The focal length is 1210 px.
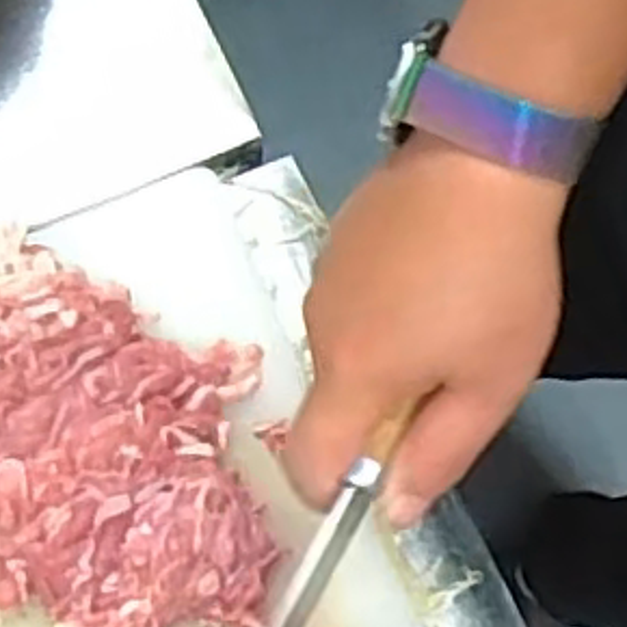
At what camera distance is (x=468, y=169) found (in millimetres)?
380

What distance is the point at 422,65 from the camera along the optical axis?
38.2cm

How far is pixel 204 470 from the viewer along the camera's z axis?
0.498 m

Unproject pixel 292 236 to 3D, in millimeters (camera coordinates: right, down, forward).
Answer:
(-10, -36, 565)

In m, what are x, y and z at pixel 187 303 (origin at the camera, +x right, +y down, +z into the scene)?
(-0.056, -0.005, 0.538)

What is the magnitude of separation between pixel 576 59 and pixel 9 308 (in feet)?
0.849

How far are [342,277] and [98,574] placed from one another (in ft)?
0.537

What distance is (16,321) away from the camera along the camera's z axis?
19.64 inches

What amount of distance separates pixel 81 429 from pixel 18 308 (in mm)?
59

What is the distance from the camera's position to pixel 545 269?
0.381 meters

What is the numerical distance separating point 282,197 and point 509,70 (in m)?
0.213

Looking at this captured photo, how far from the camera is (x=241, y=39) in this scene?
144.3 centimetres

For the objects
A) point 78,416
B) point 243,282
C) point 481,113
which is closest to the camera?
point 481,113

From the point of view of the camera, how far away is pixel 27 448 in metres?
0.483

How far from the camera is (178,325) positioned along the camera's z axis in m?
0.533

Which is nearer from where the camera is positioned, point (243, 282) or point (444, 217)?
point (444, 217)

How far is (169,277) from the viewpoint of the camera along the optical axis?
54.2cm

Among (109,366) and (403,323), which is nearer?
(403,323)

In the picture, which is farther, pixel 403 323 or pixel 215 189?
pixel 215 189

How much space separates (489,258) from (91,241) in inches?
8.81

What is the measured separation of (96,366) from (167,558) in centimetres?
8.3

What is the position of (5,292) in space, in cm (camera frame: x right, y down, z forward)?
(-12.9, -0.9, 50.4)

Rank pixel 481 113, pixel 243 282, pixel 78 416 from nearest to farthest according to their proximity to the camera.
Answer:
pixel 481 113 < pixel 78 416 < pixel 243 282
